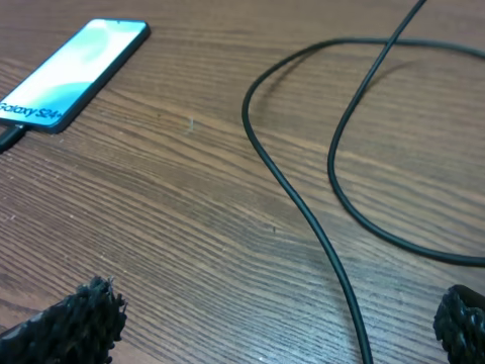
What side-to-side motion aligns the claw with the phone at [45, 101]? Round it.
left 21 centimeters

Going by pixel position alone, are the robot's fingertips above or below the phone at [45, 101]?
below

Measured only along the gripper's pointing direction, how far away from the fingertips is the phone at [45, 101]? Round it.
22 centimeters

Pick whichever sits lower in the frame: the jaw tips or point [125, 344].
point [125, 344]

